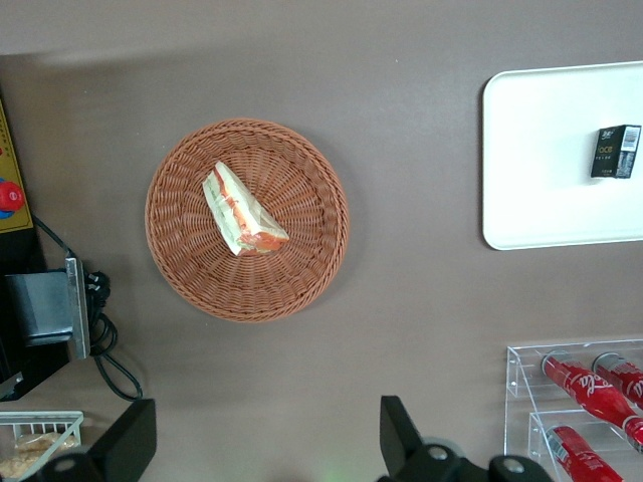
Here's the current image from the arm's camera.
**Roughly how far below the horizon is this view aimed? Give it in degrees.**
80°

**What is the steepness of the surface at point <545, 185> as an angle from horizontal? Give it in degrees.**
0°

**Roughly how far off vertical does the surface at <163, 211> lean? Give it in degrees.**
32°

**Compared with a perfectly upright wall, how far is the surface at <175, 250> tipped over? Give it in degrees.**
34°

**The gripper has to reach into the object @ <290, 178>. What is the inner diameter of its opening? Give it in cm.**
27.4 centimetres

